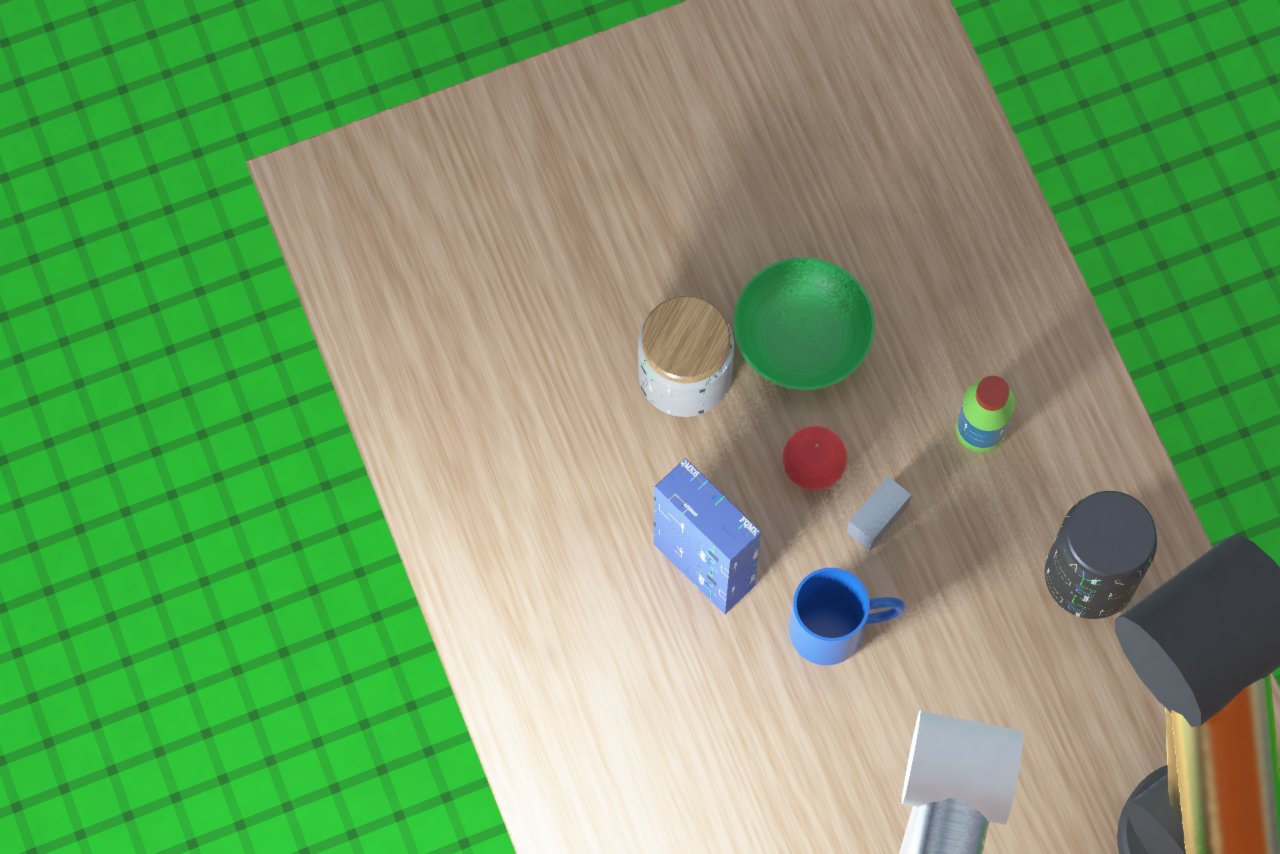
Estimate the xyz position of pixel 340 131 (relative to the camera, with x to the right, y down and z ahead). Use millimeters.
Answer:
(-295, -291, 3059)

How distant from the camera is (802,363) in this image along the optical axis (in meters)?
2.98

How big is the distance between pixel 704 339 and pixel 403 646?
3.003ft

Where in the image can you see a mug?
(834,615)

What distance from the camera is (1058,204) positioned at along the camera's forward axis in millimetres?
3834

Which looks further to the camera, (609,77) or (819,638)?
(609,77)

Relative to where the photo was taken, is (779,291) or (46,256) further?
(46,256)

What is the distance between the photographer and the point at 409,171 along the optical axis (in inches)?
119.91

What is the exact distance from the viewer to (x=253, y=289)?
3.80 meters

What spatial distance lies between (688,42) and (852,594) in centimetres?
60.1

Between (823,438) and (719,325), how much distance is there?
14.4 cm

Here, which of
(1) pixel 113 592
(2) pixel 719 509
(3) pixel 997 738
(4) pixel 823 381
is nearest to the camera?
(3) pixel 997 738

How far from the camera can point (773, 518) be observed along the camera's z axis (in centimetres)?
293.2

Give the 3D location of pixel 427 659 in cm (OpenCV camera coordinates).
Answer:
(-25.0, 27.3, 365.3)

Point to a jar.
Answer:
(685, 356)

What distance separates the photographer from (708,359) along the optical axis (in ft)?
9.42

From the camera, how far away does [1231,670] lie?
2.37m

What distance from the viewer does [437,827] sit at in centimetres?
358.9

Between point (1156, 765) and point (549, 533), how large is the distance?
0.60m
